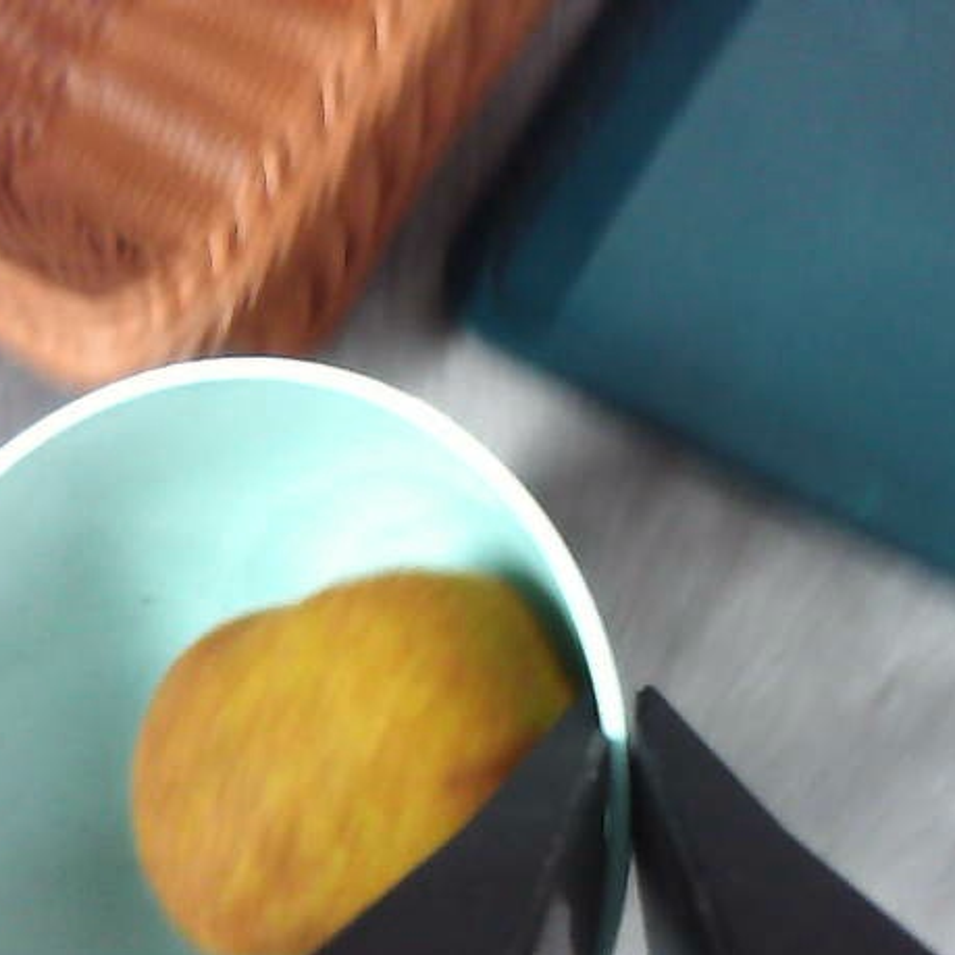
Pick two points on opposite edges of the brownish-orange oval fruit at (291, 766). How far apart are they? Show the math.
Actual span ≈ 6.6 cm
Edge pixels: (150, 881), (510, 589)
Span in the image = √((510 − 150)² + (881 − 589)²) = 464 px
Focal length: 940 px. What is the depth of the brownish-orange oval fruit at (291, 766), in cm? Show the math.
Distance = focal length × actual span ÷ span in the image = 940 × 6.6 ÷ 464 = 13.4 cm
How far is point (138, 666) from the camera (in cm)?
16.7
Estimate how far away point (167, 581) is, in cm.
16.6
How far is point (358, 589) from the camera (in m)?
0.141
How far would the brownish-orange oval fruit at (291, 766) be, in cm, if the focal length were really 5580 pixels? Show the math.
Distance = focal length × actual span ÷ span in the image = 5580 × 6.6 ÷ 464 = 79.4 cm
